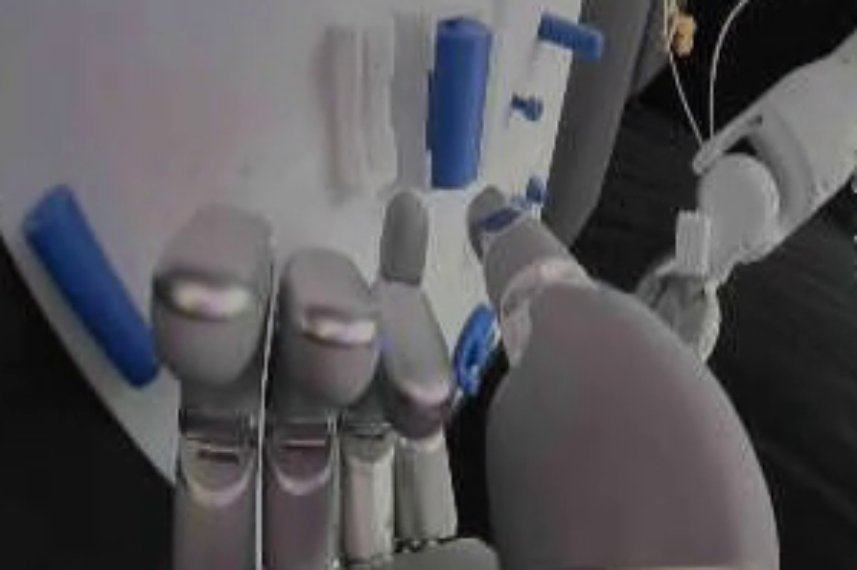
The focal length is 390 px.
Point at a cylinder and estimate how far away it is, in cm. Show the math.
Pixel: (455, 102)
Opposite edges: (429, 100), (484, 107)
Span in pixels = √((484 − 429)² + (107 − 100)²) = 55 px
Actual span ≈ 2.3 cm
Depth = focal length × actual span ÷ span in pixels = 390 × 2.3 ÷ 55 = 16.3 cm
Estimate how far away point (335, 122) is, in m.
0.14
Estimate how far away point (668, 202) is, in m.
1.63
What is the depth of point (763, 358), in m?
1.10
